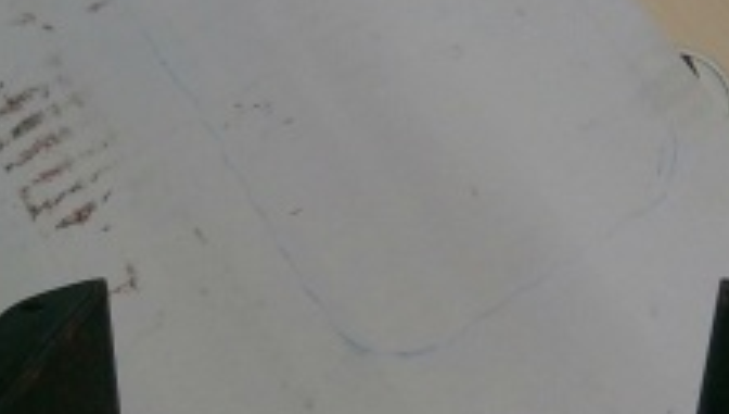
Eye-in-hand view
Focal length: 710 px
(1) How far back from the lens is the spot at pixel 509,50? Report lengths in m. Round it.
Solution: It's 0.33 metres away.
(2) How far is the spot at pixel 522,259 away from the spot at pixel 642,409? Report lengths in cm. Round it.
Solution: They're about 8 centimetres apart.
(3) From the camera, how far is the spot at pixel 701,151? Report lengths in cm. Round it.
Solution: That's 32 centimetres.
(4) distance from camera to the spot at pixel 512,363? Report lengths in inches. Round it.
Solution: Somewhere near 11 inches.
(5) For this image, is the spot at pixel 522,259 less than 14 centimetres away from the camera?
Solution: no
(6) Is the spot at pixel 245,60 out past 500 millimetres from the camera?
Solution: no
